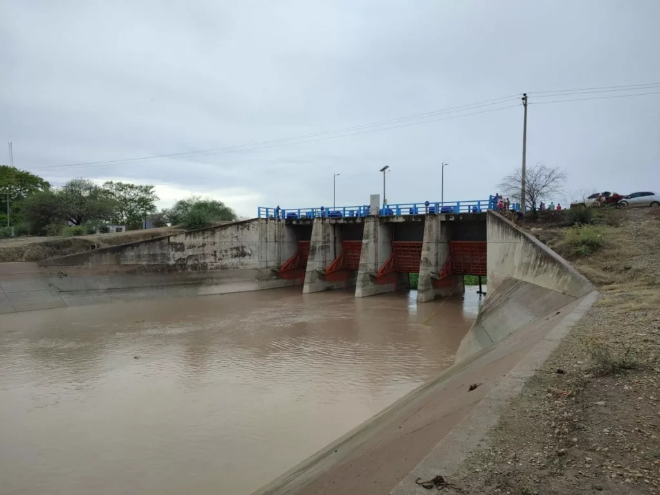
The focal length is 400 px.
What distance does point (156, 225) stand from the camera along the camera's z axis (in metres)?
44.4

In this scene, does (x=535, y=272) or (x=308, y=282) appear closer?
(x=535, y=272)

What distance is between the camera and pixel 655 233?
1495cm

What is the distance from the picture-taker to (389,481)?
339 cm

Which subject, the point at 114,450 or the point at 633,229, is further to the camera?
the point at 633,229

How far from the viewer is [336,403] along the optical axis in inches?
352

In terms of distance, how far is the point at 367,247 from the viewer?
2755 centimetres

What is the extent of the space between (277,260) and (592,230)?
23.0 metres

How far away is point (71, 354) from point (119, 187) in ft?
143

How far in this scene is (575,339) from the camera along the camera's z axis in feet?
21.6

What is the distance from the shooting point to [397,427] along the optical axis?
5.24m

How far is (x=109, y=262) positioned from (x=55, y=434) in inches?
754

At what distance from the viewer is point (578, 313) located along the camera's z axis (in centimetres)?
857

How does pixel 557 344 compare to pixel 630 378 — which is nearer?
pixel 630 378

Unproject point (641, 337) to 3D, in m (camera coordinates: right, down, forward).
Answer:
(4.78, 1.38, 6.08)

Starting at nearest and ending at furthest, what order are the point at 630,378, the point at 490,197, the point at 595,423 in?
the point at 595,423
the point at 630,378
the point at 490,197

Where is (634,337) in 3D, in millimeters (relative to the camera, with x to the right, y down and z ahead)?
(4719, 1393, 6145)

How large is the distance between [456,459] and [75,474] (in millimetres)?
6065

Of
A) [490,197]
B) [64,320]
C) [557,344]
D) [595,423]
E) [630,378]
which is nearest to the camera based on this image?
[595,423]

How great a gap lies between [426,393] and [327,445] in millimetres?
1931

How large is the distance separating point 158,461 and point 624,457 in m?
6.45

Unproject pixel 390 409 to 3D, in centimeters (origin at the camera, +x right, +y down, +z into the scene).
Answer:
(111, 294, 720)

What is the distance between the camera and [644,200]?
2156 centimetres
